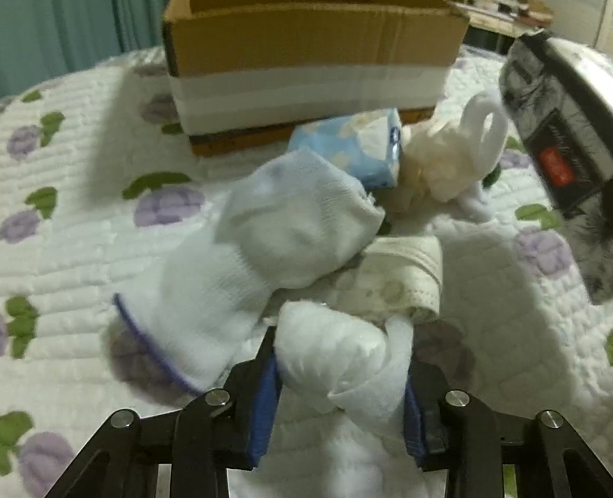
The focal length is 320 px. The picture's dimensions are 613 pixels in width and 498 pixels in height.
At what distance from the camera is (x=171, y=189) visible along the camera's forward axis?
0.203 metres

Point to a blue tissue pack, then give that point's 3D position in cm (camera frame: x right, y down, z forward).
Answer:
(359, 149), at (2.6, -4.9, 15.4)

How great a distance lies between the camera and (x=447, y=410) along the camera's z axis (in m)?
0.066

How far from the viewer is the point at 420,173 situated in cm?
17.4

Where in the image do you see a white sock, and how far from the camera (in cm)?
[259,259], 12.6 cm

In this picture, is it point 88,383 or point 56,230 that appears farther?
point 56,230

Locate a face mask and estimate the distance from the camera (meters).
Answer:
(406, 270), 0.105 meters

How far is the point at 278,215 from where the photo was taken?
12.4 cm

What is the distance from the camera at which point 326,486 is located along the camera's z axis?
103 mm

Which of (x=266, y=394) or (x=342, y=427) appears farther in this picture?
(x=342, y=427)

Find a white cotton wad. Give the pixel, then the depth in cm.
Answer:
(338, 354), 8.9 cm

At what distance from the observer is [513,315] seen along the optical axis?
139mm

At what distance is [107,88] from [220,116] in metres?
0.163

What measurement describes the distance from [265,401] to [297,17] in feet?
0.605

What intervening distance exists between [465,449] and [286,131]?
219mm

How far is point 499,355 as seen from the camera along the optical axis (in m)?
0.129

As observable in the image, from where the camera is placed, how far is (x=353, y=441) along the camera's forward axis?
4.49 inches

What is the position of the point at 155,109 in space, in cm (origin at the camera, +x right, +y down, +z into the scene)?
(-13.4, -12.0, 24.2)

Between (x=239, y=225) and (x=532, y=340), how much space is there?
0.151m

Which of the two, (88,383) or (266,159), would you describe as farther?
(266,159)

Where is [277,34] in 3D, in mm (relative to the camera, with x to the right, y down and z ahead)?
(-19, -122, 156)

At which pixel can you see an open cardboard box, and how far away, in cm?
[306, 33], 16.0 cm
